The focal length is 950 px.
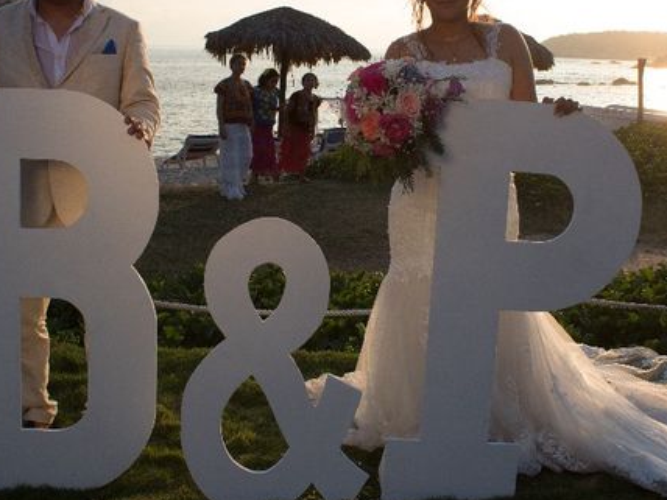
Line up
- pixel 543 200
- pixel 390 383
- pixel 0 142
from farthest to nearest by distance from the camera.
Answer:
pixel 543 200 > pixel 390 383 > pixel 0 142

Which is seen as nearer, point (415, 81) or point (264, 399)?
point (415, 81)

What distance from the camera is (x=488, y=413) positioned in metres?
4.11

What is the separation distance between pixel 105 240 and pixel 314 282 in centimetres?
88

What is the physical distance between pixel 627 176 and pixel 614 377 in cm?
161

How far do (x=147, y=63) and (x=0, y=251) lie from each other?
3.58ft

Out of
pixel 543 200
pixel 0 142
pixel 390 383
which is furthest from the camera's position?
pixel 543 200

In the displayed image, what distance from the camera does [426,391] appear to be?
13.5ft

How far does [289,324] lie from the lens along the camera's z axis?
12.9 ft

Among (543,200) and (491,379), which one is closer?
(491,379)

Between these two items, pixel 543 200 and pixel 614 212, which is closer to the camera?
pixel 614 212

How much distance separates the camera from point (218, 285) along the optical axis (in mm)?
3904

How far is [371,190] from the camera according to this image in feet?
47.0

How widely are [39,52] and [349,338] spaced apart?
10.2ft

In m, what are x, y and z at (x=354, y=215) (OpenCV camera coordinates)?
(0.27, -0.45, 12.31)

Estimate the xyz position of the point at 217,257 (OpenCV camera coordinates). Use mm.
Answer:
(-474, 31, 3891)

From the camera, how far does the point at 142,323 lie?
397cm

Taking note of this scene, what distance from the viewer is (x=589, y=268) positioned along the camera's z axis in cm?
405

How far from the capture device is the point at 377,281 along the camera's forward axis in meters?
7.98

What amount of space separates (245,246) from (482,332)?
1.07 metres

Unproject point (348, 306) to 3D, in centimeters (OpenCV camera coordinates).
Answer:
(11, 43, 733)

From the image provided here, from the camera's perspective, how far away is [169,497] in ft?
13.3

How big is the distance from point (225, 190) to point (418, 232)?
931cm
